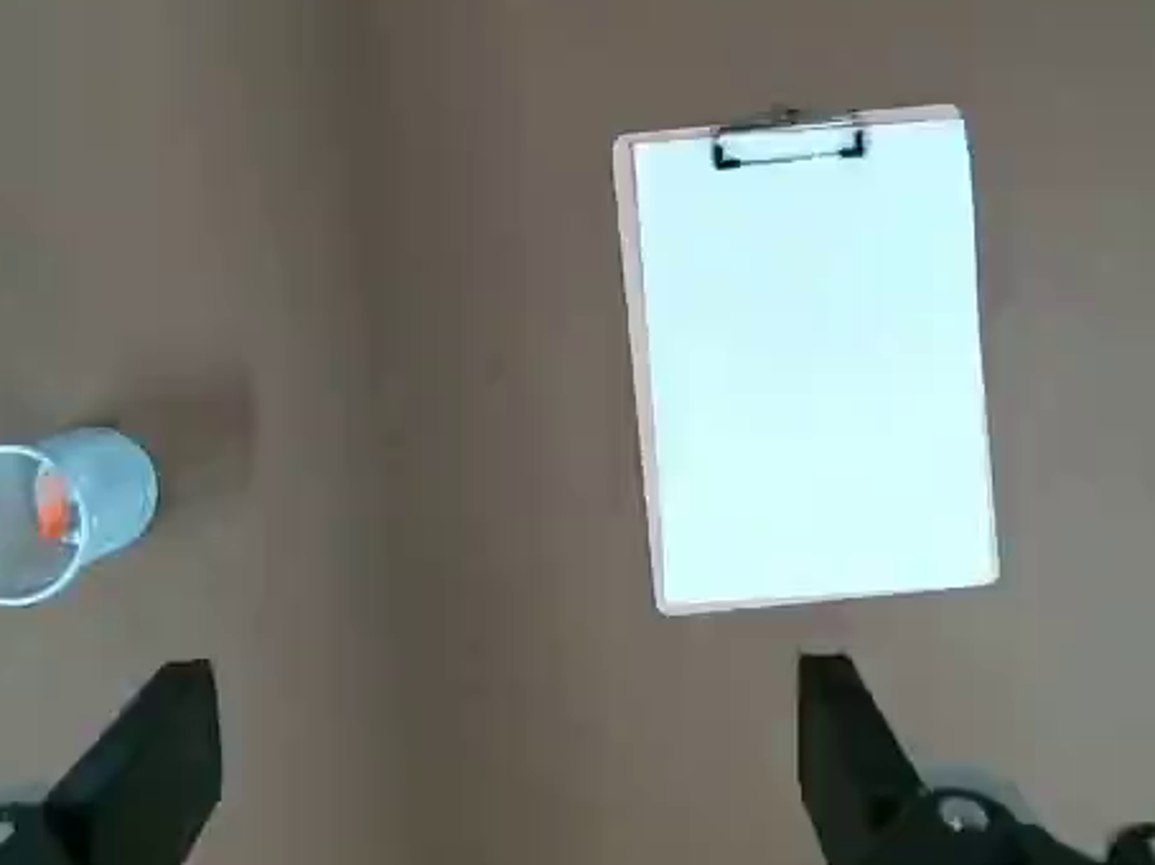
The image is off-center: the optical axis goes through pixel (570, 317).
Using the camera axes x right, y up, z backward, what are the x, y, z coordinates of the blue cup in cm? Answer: [-32.0, -12.2, -59.4]
